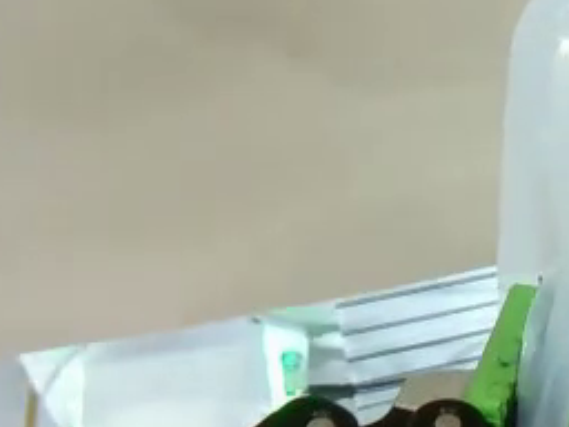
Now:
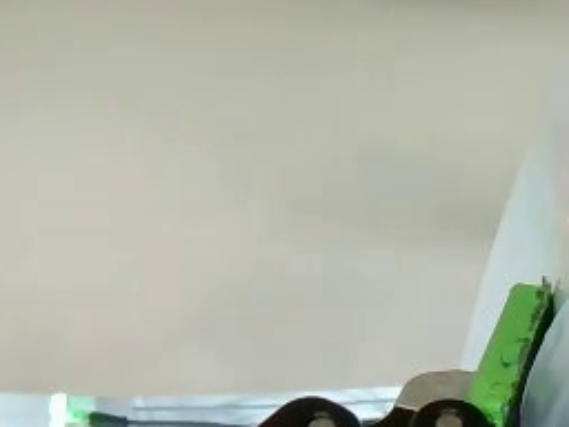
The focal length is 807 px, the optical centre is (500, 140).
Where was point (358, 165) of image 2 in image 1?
out of view
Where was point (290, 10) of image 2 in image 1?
out of view
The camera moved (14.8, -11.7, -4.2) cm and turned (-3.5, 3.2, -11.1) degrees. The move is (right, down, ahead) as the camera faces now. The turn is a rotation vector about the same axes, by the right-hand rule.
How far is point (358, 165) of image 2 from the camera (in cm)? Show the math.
Match in image 1: out of view, so can't triangulate
Depth by eye ≈ 35.6 cm
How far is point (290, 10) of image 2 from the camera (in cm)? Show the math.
Match in image 1: out of view, so can't triangulate
Depth by eye ≈ 29.9 cm
